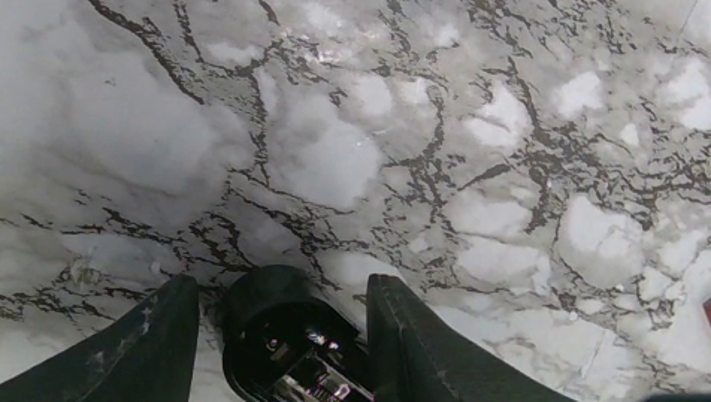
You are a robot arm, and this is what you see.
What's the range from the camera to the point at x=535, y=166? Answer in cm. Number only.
17.6
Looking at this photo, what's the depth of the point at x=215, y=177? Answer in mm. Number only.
143
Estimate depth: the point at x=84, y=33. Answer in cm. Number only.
12.3
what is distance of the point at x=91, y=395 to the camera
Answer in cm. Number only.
7.7
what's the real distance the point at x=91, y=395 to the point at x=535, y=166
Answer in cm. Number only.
13.1
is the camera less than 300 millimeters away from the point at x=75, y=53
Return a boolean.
True
